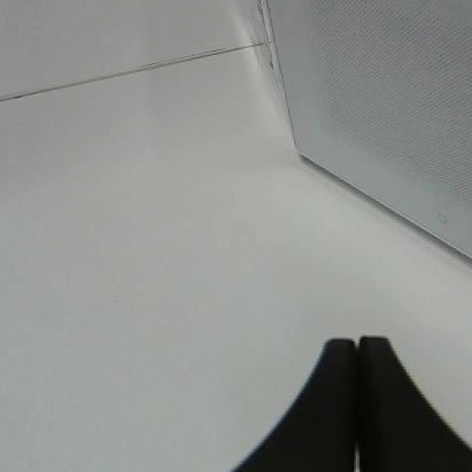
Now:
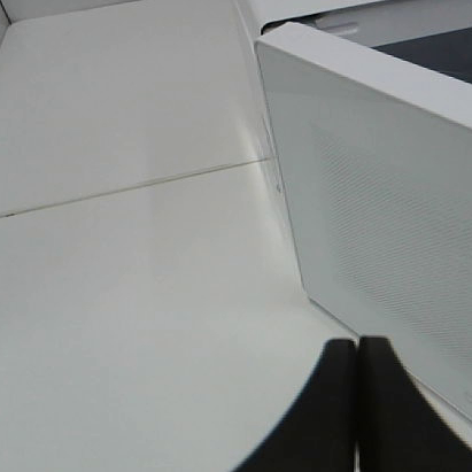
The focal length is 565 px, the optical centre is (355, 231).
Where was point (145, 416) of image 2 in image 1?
[152, 254]
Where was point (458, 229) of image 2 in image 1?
[431, 34]
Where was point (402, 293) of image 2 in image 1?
[384, 124]
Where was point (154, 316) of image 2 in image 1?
[157, 176]
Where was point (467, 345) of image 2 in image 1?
[443, 164]
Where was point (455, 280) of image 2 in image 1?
[430, 94]
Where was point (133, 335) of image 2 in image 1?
[138, 192]
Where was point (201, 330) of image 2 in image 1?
[201, 187]
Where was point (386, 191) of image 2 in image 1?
[366, 11]
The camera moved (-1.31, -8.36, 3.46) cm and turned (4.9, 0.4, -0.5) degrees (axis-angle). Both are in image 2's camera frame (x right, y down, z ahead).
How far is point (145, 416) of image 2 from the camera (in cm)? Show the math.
In image 1: (152, 254)
Lens distortion: small
Without the rotation = (152, 254) rotated by (-4.9, -0.4, 0.5) degrees = (146, 301)
Parallax in y = 301 - 416 = -115 px
Pixels from centre = 301 - 231 = 70 px
Depth = (focal length * move down - pixels from centre * move ahead) / parallax = (565 * (-8.36) - 70 * 3.46) / (-115) = (-4723.4 - 242.2) / (-115) = -4965.6 / (-115) = 43.2 cm
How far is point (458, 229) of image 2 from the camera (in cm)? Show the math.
In image 1: (431, 34)
Lens distortion: small
Without the rotation = (431, 34) rotated by (-4.9, -0.4, 0.5) degrees = (427, 88)
Parallax in y = 88 - 229 = -141 px
Pixels from centre = 88 - 231 = -143 px
Depth = (focal length * move down - pixels from centre * move ahead) / parallax = (565 * (-8.36) - (-143) * 3.46) / (-141) = (-4723.4 - (-494.78)) / (-141) = -4228.62 / (-141) = 30.0 cm
